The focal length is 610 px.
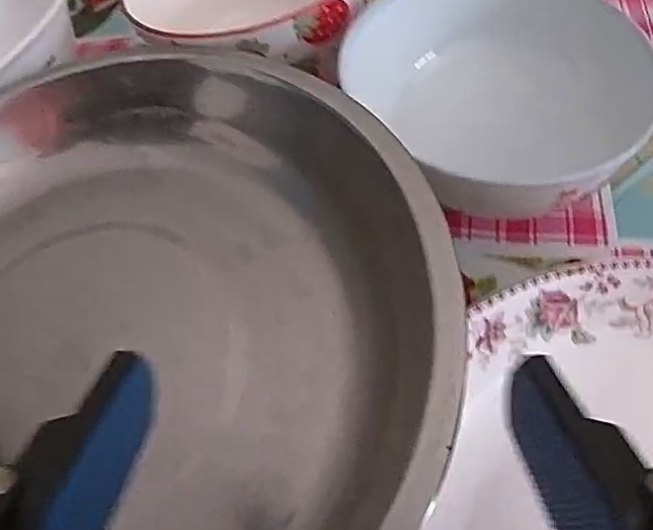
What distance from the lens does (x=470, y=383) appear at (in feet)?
0.57

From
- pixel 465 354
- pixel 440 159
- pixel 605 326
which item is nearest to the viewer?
pixel 465 354

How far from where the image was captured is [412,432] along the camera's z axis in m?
0.13

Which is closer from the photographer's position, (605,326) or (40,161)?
(605,326)

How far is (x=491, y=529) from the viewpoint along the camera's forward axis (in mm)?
159

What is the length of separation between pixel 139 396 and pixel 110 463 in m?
0.02

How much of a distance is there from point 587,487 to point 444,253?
0.08 meters

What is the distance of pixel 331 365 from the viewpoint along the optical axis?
170mm

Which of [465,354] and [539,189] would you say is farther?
[539,189]

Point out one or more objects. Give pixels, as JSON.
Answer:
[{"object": "steel plate", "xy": [115, 342]}]

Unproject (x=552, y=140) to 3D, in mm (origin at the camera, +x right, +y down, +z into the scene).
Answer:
(82, -44, 206)

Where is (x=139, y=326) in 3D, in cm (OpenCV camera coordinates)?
(-5.9, 2.0, 18.6)

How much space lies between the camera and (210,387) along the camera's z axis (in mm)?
172

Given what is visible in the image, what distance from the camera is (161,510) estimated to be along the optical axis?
152 mm

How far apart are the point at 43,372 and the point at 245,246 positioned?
3.13 inches

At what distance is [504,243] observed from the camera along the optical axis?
0.710 ft

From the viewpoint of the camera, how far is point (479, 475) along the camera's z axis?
0.17 m

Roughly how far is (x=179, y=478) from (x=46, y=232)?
0.360ft
